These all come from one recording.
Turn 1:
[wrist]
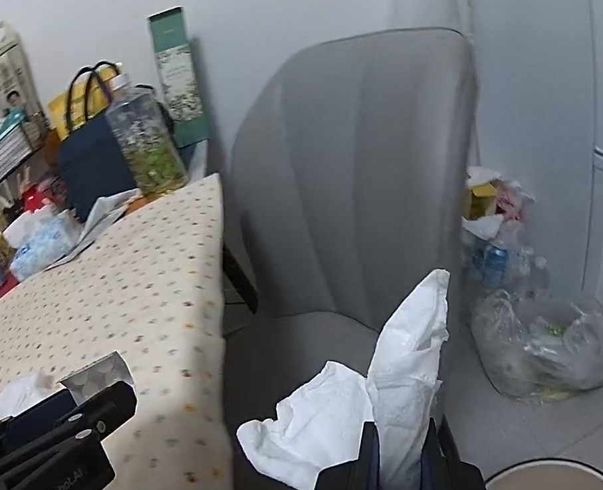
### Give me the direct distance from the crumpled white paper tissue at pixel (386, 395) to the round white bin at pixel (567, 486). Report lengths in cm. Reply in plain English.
The round white bin at pixel (567, 486) lies at a distance from the crumpled white paper tissue at pixel (386, 395) of about 49.8 cm.

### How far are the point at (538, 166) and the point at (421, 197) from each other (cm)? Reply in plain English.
Taking depth into account, the point at (538, 166) and the point at (421, 197) are 71.1 cm apart.

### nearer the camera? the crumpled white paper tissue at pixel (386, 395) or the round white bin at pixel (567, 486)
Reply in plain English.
Of the crumpled white paper tissue at pixel (386, 395) and the round white bin at pixel (567, 486), the shallower in depth is the crumpled white paper tissue.

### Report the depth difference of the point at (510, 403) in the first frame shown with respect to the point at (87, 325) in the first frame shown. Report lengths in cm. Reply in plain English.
The extra depth of the point at (510, 403) in the first frame shown over the point at (87, 325) in the first frame shown is 46.0 cm.

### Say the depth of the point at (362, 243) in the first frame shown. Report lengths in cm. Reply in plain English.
The point at (362, 243) in the first frame shown appears at a camera distance of 60.6 cm.

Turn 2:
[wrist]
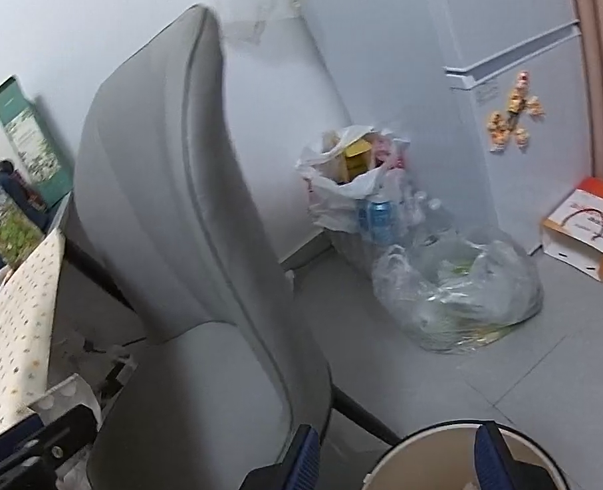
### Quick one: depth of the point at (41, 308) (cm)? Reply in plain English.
The photo places the point at (41, 308) at a depth of 41.9 cm.

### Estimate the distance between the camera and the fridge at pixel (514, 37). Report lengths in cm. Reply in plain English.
The distance between the lens and the fridge at pixel (514, 37) is 68.0 cm.

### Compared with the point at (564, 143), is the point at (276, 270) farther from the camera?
no

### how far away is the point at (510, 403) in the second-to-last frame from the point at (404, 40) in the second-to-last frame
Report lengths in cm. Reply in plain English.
As the crow flies, the point at (404, 40) in the second-to-last frame to the point at (510, 403) in the second-to-last frame is 86.9 cm.

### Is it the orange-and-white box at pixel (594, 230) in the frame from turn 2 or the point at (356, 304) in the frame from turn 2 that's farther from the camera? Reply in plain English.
Of the orange-and-white box at pixel (594, 230) in the frame from turn 2 and the point at (356, 304) in the frame from turn 2, the one farther from the camera is the point at (356, 304) in the frame from turn 2.

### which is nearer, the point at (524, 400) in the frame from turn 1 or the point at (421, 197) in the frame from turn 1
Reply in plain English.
Checking the point at (524, 400) in the frame from turn 1 against the point at (421, 197) in the frame from turn 1, the one with less depth is the point at (421, 197) in the frame from turn 1.

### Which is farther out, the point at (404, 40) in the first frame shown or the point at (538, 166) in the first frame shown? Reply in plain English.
Of the point at (404, 40) in the first frame shown and the point at (538, 166) in the first frame shown, the more remote from the camera is the point at (538, 166) in the first frame shown.

